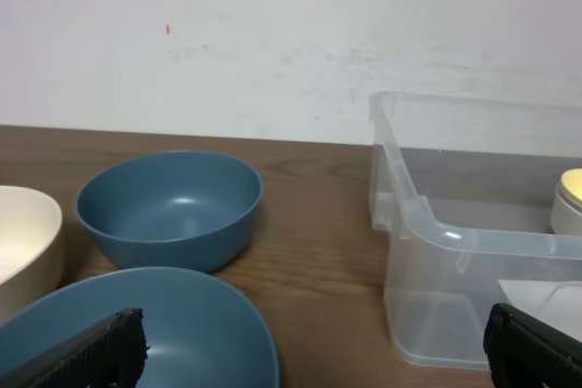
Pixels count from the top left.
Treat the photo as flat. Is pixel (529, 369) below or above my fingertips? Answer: below
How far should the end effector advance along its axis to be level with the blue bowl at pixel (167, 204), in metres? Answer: 0.290
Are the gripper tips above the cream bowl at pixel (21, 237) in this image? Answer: no
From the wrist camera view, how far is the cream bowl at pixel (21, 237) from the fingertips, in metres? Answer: 0.355
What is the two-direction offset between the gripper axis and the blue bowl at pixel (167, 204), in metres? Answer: left by 0.160, down by 0.113
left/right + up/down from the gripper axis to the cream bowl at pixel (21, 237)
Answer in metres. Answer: left by 0.267, down by 0.106
